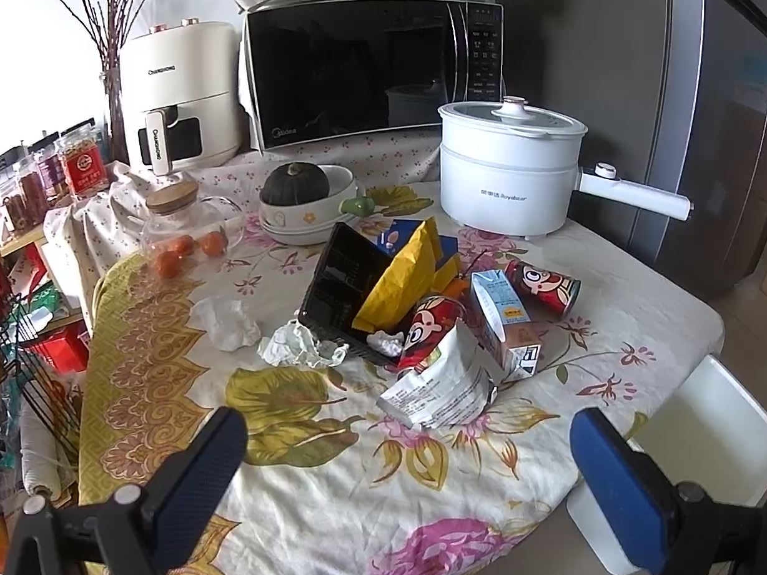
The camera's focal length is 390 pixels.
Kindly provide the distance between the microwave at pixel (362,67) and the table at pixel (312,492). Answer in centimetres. 59.6 cm
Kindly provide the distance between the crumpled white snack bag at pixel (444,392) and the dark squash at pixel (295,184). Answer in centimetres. 37.0 cm
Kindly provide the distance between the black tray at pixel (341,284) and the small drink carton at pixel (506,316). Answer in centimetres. 15.4 cm
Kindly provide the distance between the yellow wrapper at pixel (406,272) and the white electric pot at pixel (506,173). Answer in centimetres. 24.1 cm
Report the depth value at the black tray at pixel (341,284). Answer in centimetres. 35.0 cm
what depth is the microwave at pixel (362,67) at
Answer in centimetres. 53.8 cm
